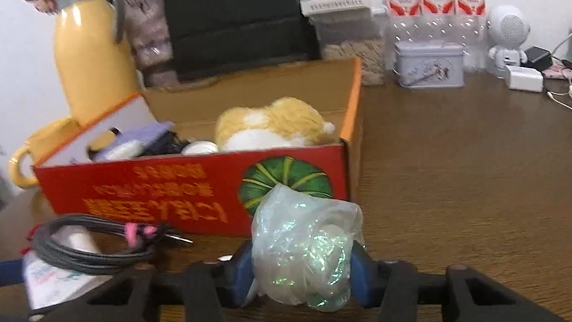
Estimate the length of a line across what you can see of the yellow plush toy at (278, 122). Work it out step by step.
True size ≈ 9.9 cm
Opposite edges: (216, 127), (323, 119)
Size in pixels = √((323 − 216)² + (127 − 119)²) = 107 px
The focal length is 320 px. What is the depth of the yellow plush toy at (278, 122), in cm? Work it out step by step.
Depth = focal length × true size ÷ size in pixels = 320 × 9.9 ÷ 107 = 29.6 cm
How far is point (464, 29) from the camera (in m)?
0.459
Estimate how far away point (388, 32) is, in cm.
48.6
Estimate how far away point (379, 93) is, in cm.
44.7
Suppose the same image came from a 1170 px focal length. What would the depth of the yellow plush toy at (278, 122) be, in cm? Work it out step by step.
Depth = focal length × true size ÷ size in pixels = 1170 × 9.9 ÷ 107 = 108.3 cm
